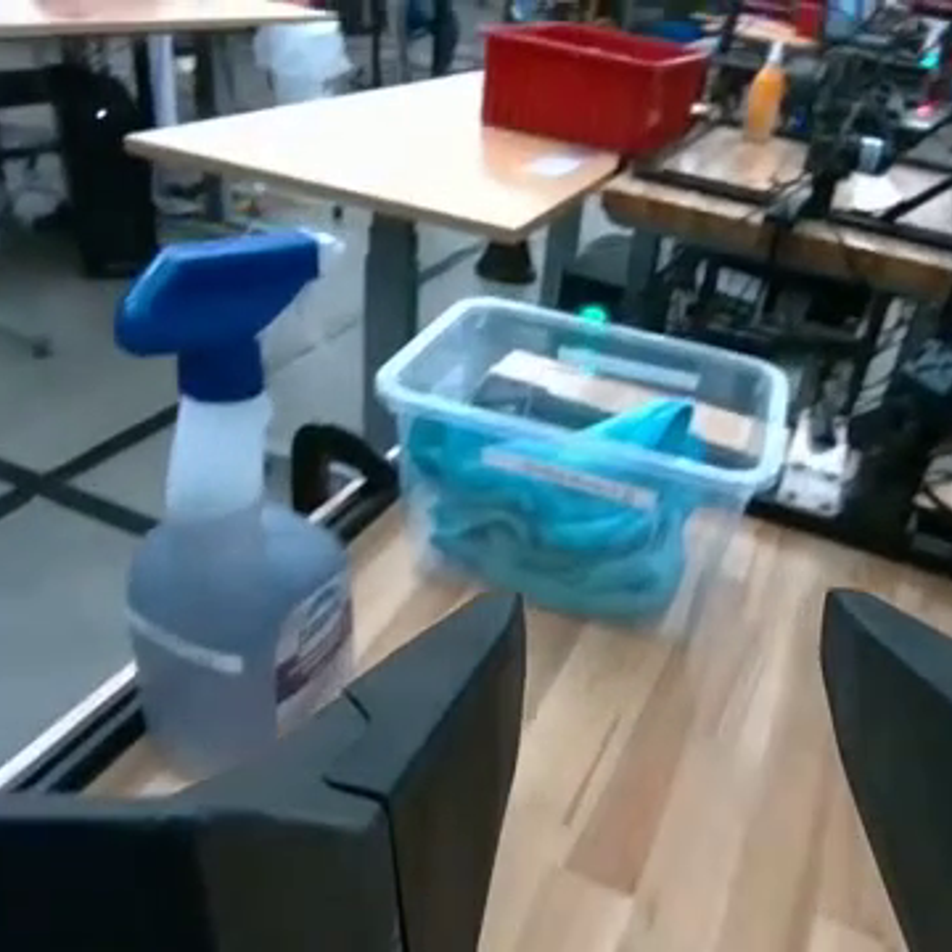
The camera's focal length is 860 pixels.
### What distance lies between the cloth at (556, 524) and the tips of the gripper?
About 45 centimetres from the cloth at (556, 524).

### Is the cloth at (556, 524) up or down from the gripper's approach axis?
The gripper should go down.

